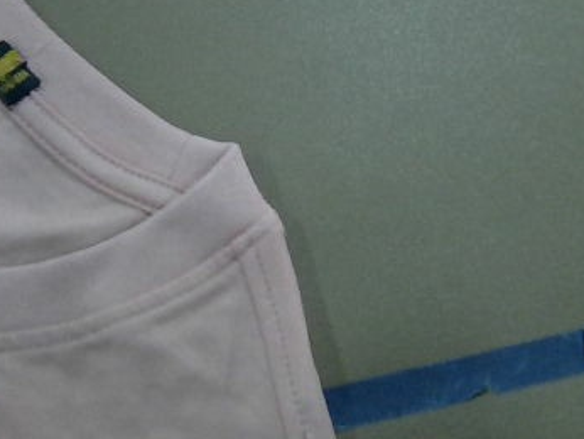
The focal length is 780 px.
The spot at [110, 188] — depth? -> Around 19.6 cm
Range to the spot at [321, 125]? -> Around 20.2 cm
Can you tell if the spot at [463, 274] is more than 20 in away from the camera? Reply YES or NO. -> NO
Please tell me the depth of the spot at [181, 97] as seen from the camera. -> Around 20.4 cm
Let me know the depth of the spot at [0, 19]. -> Around 20.9 cm
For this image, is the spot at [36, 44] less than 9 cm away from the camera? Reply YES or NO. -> NO
